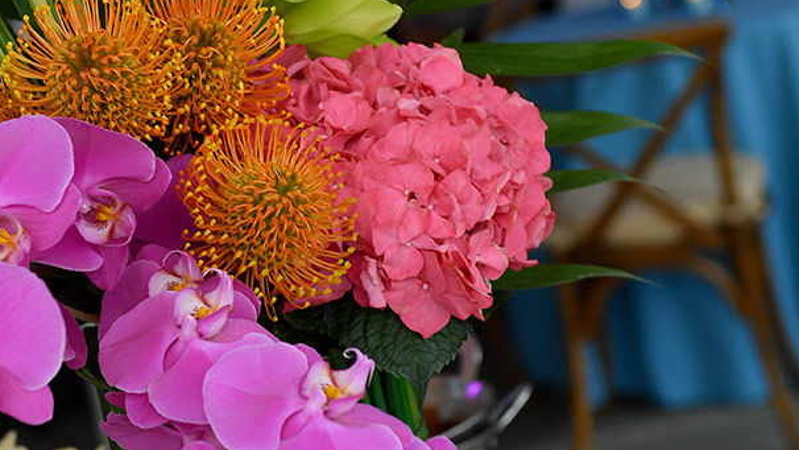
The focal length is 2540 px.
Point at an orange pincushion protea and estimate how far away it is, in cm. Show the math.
Position in the image: (270, 210)
Endpoints: (218, 133), (330, 294)
Apparent span = √((330 − 218)² + (294 − 133)²) = 196 px
True span ≈ 10.2 cm
Depth = focal length × true span / apparent span = 2540 × 10.2 / 196 = 132.2 cm
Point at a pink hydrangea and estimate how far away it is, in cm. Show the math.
Position in the image: (429, 176)
Endpoints: (369, 48), (488, 302)
Apparent span = √((488 − 369)² + (302 − 48)²) = 280 px
True span ≈ 14.9 cm
Depth = focal length × true span / apparent span = 2540 × 14.9 / 280 = 135.2 cm
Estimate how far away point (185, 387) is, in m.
1.282
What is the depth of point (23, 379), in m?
1.197
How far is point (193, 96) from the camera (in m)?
1.345
